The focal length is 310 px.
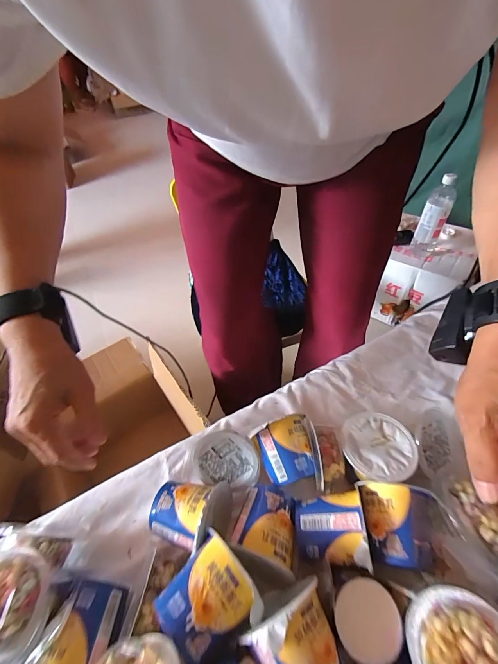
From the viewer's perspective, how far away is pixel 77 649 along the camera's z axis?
0.227 metres

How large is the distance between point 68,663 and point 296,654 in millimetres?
163

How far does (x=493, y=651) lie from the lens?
0.190 m

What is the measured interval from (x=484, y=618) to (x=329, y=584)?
9.8cm

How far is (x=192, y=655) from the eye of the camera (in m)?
0.202

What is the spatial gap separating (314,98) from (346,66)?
0.027 m

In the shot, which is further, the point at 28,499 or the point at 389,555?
the point at 28,499

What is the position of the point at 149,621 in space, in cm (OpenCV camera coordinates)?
(-7.8, 22.6, 24.1)

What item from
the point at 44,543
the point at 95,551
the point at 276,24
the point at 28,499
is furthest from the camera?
the point at 28,499

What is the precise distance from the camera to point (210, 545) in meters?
0.242

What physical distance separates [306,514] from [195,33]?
14.05 inches

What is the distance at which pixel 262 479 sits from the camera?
323 millimetres

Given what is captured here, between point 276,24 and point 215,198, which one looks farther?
point 215,198

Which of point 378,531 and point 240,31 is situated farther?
point 378,531

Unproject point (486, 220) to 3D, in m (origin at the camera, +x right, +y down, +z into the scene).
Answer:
(0.205, -0.096, 0.267)

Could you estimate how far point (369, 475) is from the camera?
0.920ft

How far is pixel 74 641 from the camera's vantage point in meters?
0.229

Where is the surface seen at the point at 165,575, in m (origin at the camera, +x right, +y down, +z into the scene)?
(-0.072, 0.211, 0.269)

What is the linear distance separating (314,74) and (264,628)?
353mm

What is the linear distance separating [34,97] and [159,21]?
169mm

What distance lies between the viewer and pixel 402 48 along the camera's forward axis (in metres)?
0.179

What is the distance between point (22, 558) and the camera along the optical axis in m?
0.249

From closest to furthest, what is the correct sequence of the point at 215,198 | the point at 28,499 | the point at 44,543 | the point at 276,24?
the point at 276,24 → the point at 44,543 → the point at 215,198 → the point at 28,499
